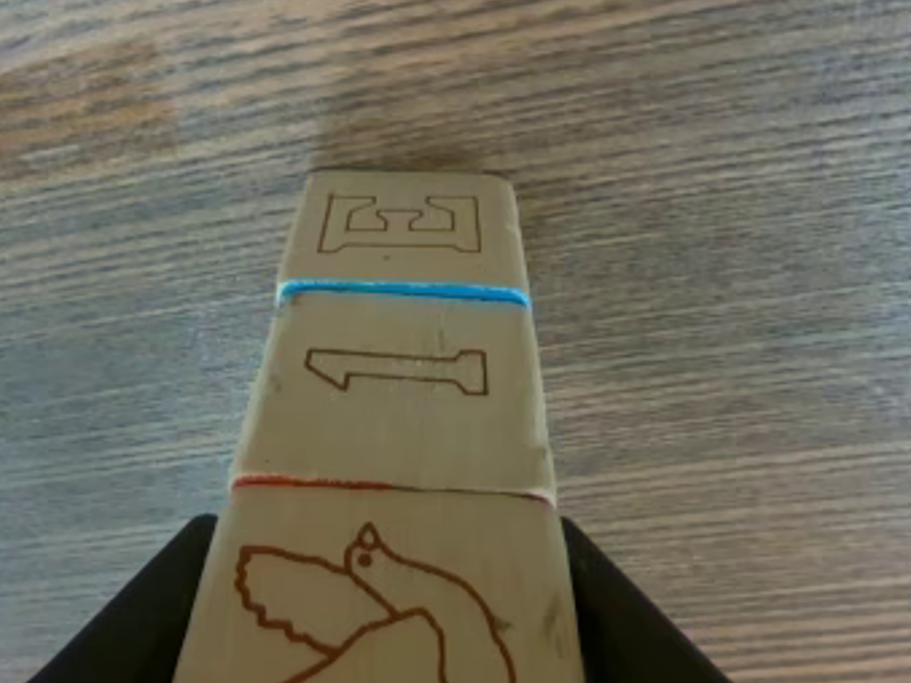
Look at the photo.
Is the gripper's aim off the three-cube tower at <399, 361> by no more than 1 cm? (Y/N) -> N.
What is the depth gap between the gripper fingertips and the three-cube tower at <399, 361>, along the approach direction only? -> Around 0.8 cm to go.
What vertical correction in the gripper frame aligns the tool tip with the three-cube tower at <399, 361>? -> Move the gripper 2.0 cm up.
